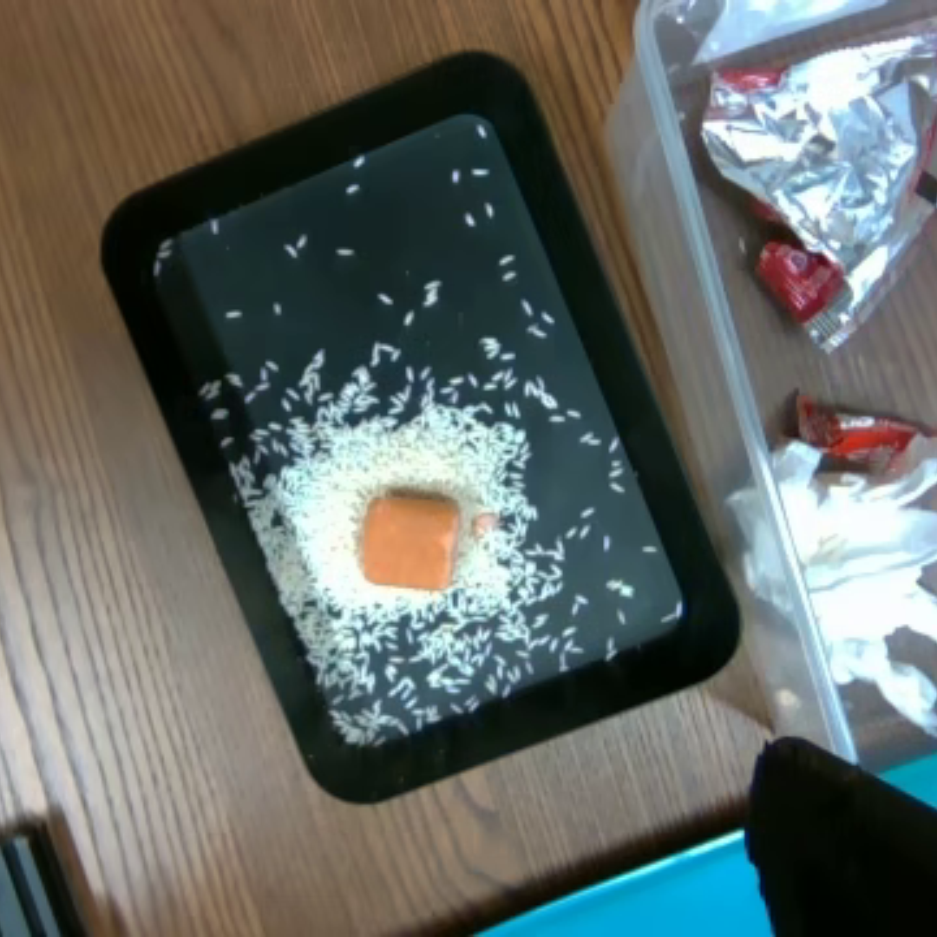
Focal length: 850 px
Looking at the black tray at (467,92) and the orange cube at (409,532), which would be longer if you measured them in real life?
the black tray
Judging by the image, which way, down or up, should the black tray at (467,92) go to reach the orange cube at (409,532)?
down
